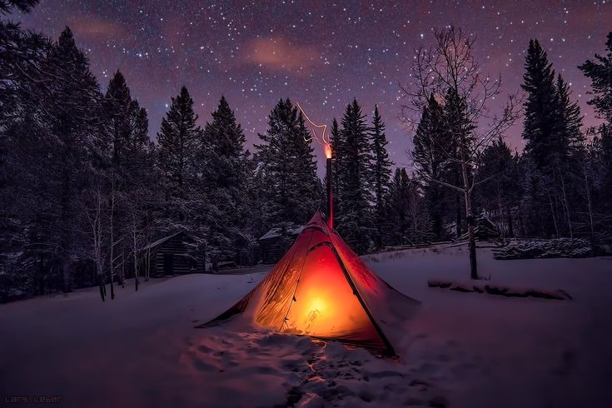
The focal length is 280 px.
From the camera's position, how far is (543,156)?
2603 cm

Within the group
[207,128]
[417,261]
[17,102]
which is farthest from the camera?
[207,128]

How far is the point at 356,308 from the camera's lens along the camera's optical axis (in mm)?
5332

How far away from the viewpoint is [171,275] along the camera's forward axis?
24.2 meters

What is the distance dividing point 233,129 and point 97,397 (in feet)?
81.1

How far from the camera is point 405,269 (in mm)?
12195

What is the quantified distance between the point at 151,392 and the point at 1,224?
20.9 meters

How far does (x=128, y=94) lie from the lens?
2633 centimetres

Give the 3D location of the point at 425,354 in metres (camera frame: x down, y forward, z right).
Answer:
(2.22, 4.18, 1.76)

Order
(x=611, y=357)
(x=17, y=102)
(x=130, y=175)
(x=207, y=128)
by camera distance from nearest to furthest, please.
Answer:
(x=611, y=357) < (x=17, y=102) < (x=130, y=175) < (x=207, y=128)

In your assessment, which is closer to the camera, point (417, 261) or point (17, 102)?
point (17, 102)

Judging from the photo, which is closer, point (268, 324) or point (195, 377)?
point (195, 377)

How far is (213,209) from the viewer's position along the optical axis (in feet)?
75.8

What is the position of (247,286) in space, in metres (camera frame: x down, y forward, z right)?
(3.43, 11.71, -2.41)

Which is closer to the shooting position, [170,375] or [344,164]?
[170,375]

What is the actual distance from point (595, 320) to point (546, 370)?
200 cm

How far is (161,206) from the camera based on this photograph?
25.5 m

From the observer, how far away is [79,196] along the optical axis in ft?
54.5

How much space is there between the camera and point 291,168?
2639cm

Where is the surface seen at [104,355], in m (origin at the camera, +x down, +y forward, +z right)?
(2.21, 4.11, -2.93)

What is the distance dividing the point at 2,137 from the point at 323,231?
14548 millimetres

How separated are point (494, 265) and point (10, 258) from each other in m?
28.1

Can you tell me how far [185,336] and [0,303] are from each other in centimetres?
1987
